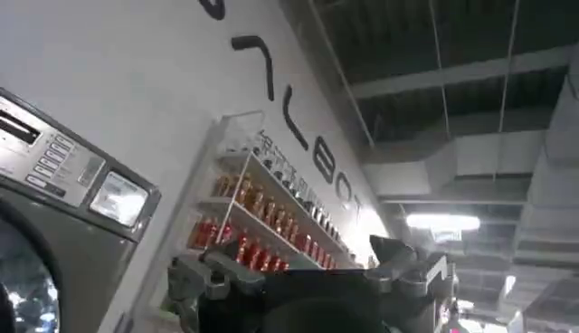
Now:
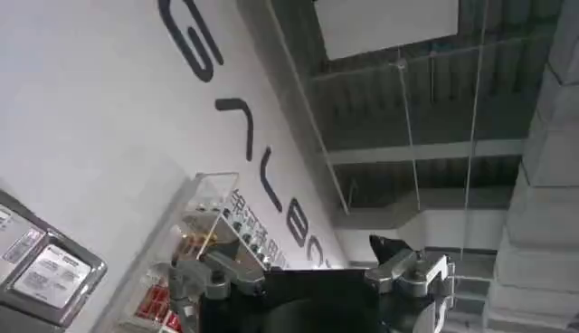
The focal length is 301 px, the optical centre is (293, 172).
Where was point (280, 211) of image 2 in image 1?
[306, 149]
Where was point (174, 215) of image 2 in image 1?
[206, 159]
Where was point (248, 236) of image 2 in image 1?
[279, 173]
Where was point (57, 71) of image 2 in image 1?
[73, 20]
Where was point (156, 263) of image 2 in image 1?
[198, 203]
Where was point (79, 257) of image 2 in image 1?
[136, 183]
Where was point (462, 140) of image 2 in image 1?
[498, 57]
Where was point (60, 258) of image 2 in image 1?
[121, 183]
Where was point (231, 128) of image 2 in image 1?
[249, 68]
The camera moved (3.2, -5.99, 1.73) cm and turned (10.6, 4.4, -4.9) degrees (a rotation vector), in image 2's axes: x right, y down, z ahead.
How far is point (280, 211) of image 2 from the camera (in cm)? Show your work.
Match in image 1: (306, 149)
Lens distortion: small
With the camera's turn undone = (306, 149) rotated by (-10.6, -4.4, 4.9) degrees = (282, 205)
Disparity in y = 205 − 211 = -6 px, too small to triangulate
Depth by eye ≈ 338.5 cm
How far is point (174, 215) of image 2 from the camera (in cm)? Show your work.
Match in image 1: (206, 159)
Lens distortion: small
With the camera's turn undone = (206, 159) rotated by (-10.6, -4.4, 4.9) degrees = (179, 207)
Disparity in y = 207 − 215 = -8 px, too small to triangulate
Depth by eye ≈ 194.4 cm
